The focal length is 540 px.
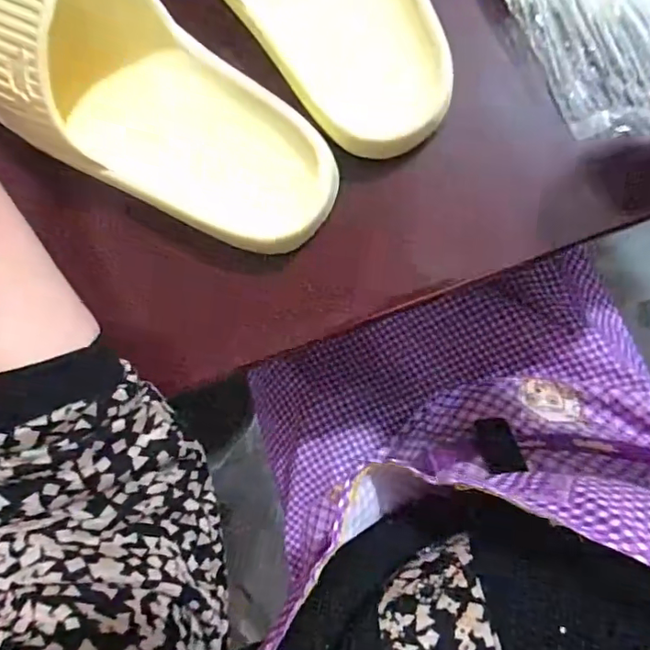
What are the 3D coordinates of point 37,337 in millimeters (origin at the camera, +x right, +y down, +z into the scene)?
(-150, 7, 288)

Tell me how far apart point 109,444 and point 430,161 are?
364 millimetres

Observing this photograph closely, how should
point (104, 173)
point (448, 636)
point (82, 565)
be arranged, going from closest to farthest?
point (448, 636) < point (82, 565) < point (104, 173)

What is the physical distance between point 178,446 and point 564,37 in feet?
0.974

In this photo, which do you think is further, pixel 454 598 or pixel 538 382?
pixel 538 382

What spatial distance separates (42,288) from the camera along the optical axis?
0.965ft

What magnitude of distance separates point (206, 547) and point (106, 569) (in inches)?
2.48

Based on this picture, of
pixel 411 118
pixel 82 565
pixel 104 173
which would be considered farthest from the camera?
pixel 104 173

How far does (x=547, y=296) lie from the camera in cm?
51.8

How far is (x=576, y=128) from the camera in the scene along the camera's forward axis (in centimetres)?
28.1

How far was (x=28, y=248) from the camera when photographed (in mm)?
294

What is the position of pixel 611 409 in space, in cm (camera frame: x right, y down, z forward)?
(24.7, 7.3, 46.1)

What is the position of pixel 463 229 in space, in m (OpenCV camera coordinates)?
(0.130, -0.088, 0.508)

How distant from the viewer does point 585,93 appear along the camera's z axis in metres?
0.285

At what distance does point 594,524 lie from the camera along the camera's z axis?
0.228 metres

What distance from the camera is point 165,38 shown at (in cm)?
30.0

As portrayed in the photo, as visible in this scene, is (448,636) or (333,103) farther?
(333,103)

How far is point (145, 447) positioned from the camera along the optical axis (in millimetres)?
288

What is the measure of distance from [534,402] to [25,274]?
0.401 meters

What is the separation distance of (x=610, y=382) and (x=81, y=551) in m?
0.425

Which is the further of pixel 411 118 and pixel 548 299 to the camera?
pixel 548 299

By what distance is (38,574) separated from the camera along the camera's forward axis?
0.819 feet

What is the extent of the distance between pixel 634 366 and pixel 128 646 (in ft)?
1.474
